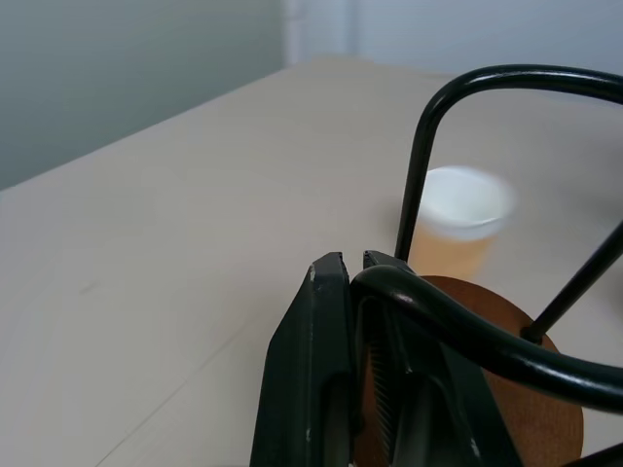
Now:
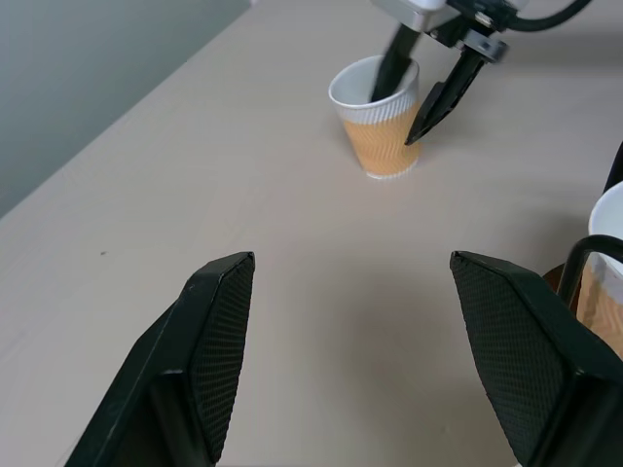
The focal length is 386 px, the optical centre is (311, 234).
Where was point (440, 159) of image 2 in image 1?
[488, 278]
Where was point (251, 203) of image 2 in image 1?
[274, 269]
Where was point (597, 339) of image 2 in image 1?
on the gripper
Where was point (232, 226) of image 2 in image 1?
[248, 289]
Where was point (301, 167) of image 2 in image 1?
[335, 244]
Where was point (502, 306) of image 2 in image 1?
on the gripper
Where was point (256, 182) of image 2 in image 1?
[281, 246]
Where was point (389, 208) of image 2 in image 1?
hidden
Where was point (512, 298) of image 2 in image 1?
on the gripper
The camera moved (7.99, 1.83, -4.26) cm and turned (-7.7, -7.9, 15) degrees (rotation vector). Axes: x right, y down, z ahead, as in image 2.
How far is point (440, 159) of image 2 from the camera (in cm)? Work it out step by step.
Same point in image 1: (488, 278)
Lens distortion: small
Corrected for the turn = (488, 278) rotated by (7.7, 7.9, -15) degrees = (556, 169)
Disparity in x = 556 − 440 = 116 px
Pixels from centre = 556 − 311 = 245 px
Depth = (focal length × move right − pixels from centre × move ahead) ÷ disparity = (386 × 7.99 − 245 × (-4.26)) ÷ 116 = (3084.14 − (-1043.7)) ÷ 116 = 4127.84 ÷ 116 = 35.6 cm
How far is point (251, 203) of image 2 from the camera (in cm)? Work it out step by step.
Same point in image 1: (274, 269)
Lens distortion: small
Corrected for the turn = (274, 269) rotated by (7.7, 7.9, -15) degrees = (330, 219)
Disparity in x = 330 − 251 = 79 px
Pixels from centre = 330 − 311 = 19 px
Depth = (focal length × move right − pixels from centre × move ahead) ÷ disparity = (386 × 7.99 − 19 × (-4.26)) ÷ 79 = (3084.14 − (-80.94)) ÷ 79 = 3165.08 ÷ 79 = 40.1 cm
